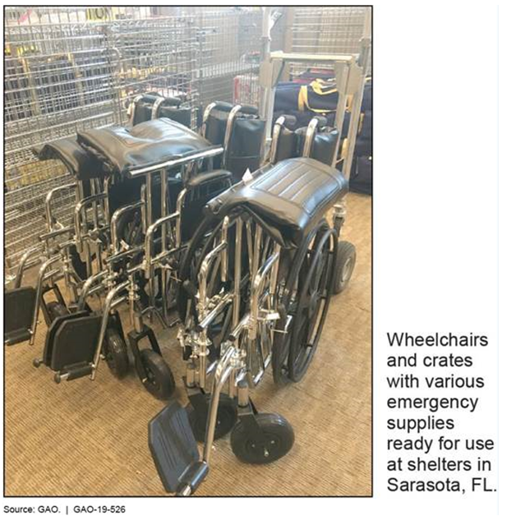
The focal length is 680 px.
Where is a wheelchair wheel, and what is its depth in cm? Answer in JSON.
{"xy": [304, 306], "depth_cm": 207.4}
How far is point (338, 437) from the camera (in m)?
2.089
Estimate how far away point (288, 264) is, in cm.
192.3
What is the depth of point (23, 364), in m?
2.314
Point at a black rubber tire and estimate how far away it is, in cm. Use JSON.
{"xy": [292, 306], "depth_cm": 207.9}
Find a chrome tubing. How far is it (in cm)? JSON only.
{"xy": [215, 398], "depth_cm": 176.1}
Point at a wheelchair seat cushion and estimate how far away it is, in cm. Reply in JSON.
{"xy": [285, 197], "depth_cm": 167.3}
